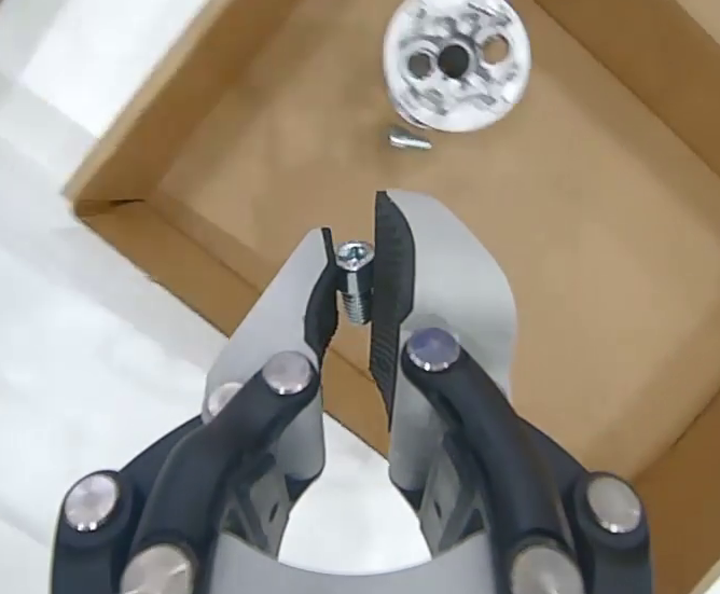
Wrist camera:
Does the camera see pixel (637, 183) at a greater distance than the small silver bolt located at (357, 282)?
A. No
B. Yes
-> B
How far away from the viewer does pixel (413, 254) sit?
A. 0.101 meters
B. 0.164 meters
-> A
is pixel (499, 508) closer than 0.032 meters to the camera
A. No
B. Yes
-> A
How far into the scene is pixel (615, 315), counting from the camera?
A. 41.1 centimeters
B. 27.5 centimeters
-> B
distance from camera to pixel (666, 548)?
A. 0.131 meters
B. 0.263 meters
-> B
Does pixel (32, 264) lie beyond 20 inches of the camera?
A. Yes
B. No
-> B
